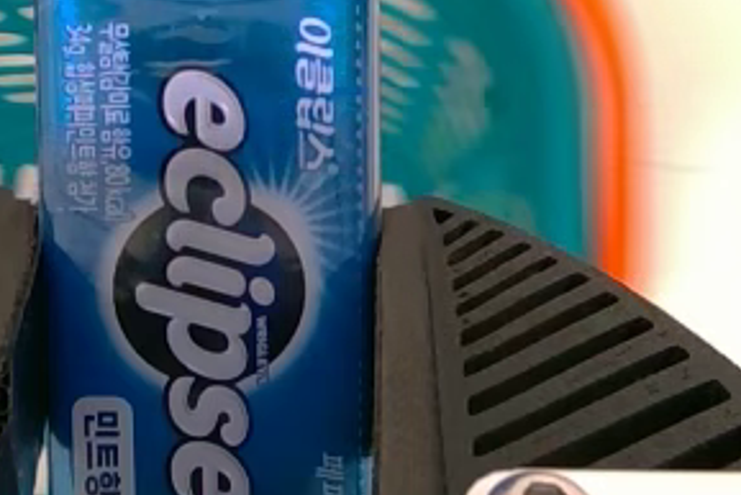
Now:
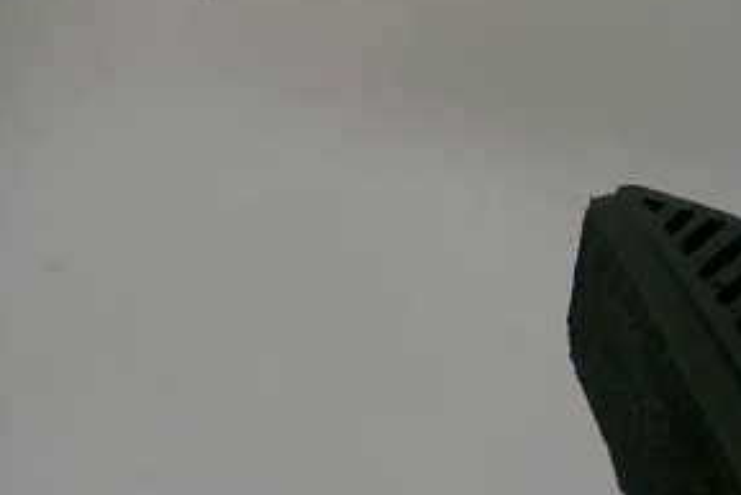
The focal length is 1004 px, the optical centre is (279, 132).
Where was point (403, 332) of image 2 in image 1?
out of view
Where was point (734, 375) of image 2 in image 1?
on the gripper
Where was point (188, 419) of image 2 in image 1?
out of view
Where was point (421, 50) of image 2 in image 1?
out of view
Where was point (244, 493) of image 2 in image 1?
out of view
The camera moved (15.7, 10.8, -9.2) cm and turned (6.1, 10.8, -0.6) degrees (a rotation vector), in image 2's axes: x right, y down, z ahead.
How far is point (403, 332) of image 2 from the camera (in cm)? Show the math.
In image 1: out of view, so can't triangulate
Depth by eye ≈ 31.5 cm
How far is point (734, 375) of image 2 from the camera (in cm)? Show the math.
In image 1: it moves with the camera, so can't triangulate
Depth by eye ≈ 8.4 cm
